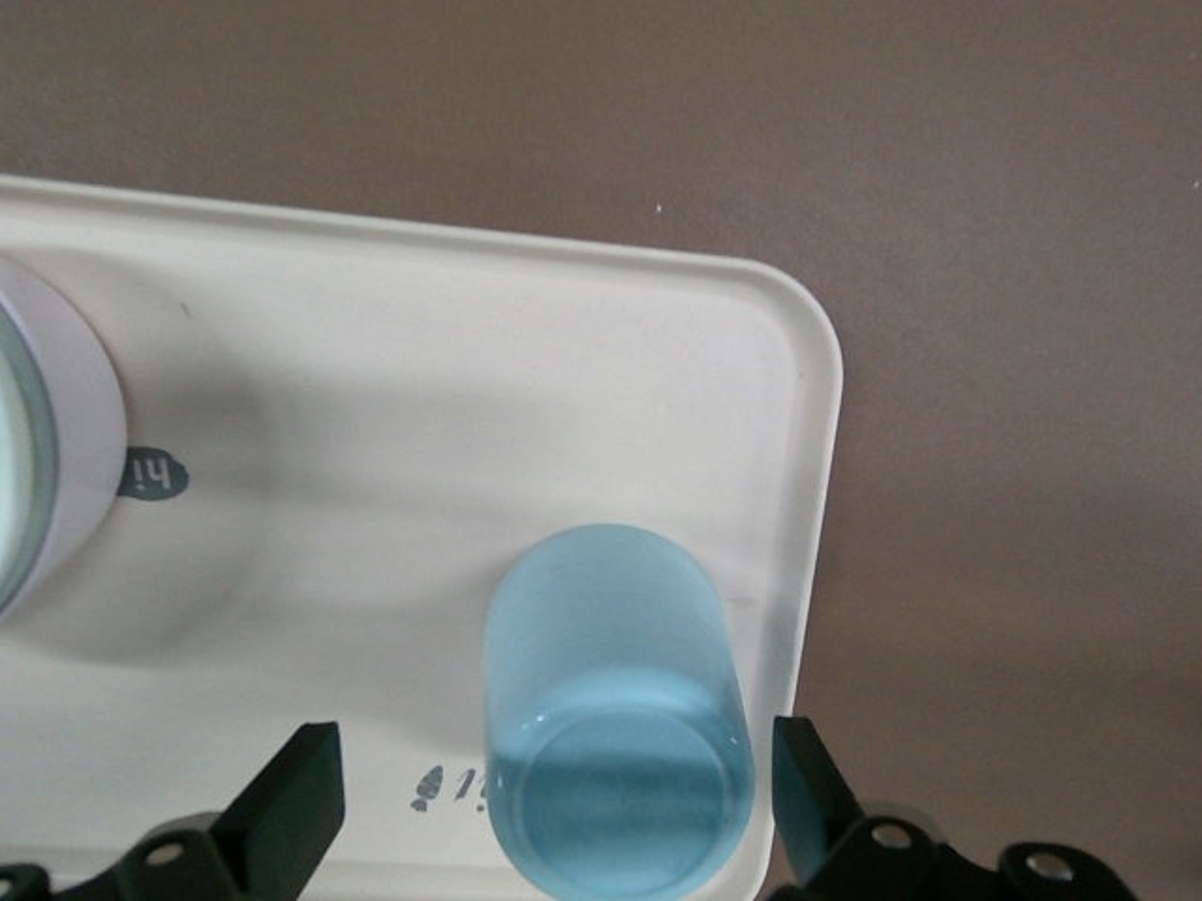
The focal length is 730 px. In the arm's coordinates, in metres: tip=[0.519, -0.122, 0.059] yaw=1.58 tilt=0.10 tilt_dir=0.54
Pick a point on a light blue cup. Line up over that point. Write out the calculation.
Light blue cup: pixel (620, 751)
Going straight down, the gripper lands at: (561, 733)
Offset right in the image ≈ 0.012 m
Offset up in the image ≈ 0.012 m (as if seen from straight overhead; perspective puts the point's pixel below the landing spot)
Image right, in the arm's axes = (cos(yaw), sin(yaw)) = (cos(1.58), sin(1.58)) = (-0.009, 1.000)
Image up, in the arm's axes = (-sin(yaw), cos(yaw)) = (-1.000, -0.009)
Move = offset right * image right + offset up * image up = 0.012 * (-0.009, 1.000) + 0.012 * (-1.000, -0.009) = (-0.012, 0.012) m
Target = tip + move = (0.519, -0.122) + (-0.012, 0.012) = (0.507, -0.110) m
Distance to move = sqrt((-0.012)^2 + 0.012^2) = 0.017 m
Lined up before moving (within 0.02 m)? 0.017 < 0.02, so yes
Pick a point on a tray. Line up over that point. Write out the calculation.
Tray: pixel (378, 404)
Going straight down, the gripper lands at: (561, 733)
Offset right in the image ≈ -0.051 m
Offset up in the image ≈ 0.070 m
Image right, in the arm's axes = (cos(yaw), sin(yaw)) = (cos(1.58), sin(1.58)) = (-0.009, 1.000)
Image up, in the arm's axes = (-sin(yaw), cos(yaw)) = (-1.000, -0.009)
Move = offset right * image right + offset up * image up = -0.051 * (-0.009, 1.000) + 0.070 * (-1.000, -0.009) = (-0.070, -0.052) m
Target = tip + move = (0.519, -0.122) + (-0.070, -0.052) = (0.449, -0.174) m
Distance to move = sqrt((-0.070)^2 + (-0.052)^2) = 0.087 m
Lined up before moving (within 0.02 m)? 0.087 >= 0.02, so no
